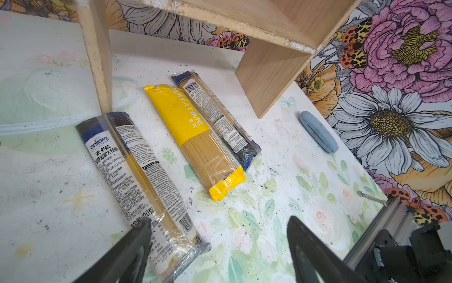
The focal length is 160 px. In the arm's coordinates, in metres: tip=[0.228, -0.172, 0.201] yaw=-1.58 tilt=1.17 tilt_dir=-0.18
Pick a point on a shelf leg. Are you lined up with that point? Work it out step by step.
Shelf leg: pixel (270, 66)
Going straight down, the gripper lands at: (174, 252)
Offset right in the image ≈ 0.175 m
Offset up in the image ≈ 0.387 m
Image right, in the arm's axes = (cos(yaw), sin(yaw)) = (cos(-1.58), sin(-1.58)) = (-0.009, -1.000)
Image up, in the arm's axes = (-sin(yaw), cos(yaw)) = (1.000, -0.009)
Move = offset right × image right + offset up × image up = 0.175 × (-0.009, -1.000) + 0.387 × (1.000, -0.009) = (0.385, -0.178) m
New position = tip + move = (0.228, -0.172) + (0.385, -0.178) = (0.613, -0.350) m
Length of the move = √(0.385² + (-0.178)²) = 0.424 m
Lined up (within 0.02 m)? 0.424 ≥ 0.02, so no
